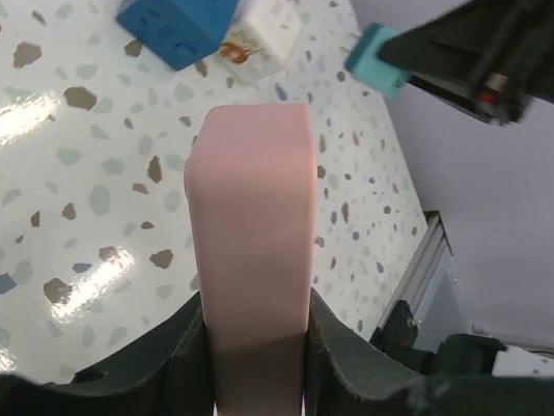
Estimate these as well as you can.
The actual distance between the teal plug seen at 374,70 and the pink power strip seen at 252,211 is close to 26.0 centimeters.
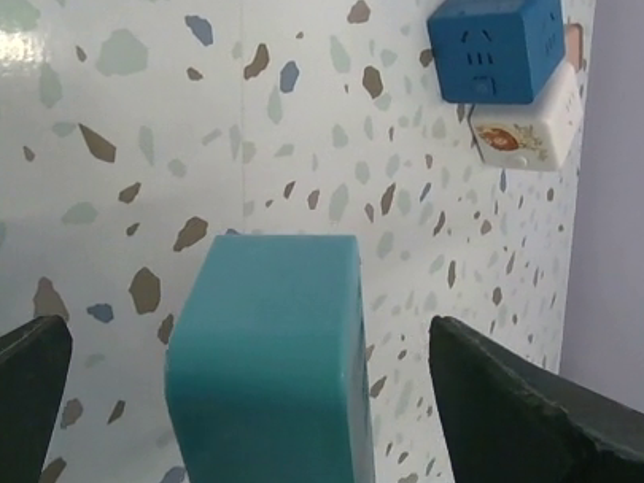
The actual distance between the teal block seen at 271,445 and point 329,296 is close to 2.7 centimeters.
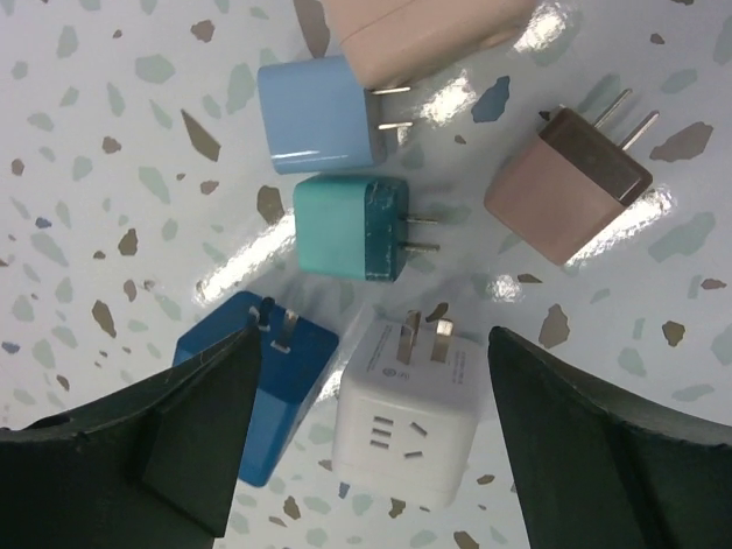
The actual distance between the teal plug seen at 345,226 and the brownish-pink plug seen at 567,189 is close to 8.4 centimeters.
